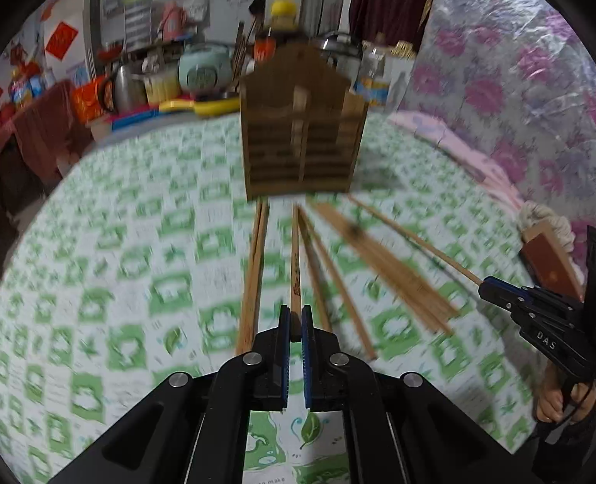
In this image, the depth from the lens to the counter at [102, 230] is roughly 24.0cm.
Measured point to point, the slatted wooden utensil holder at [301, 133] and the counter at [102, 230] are 28.7cm apart.
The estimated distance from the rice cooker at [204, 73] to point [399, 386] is 96.9cm.
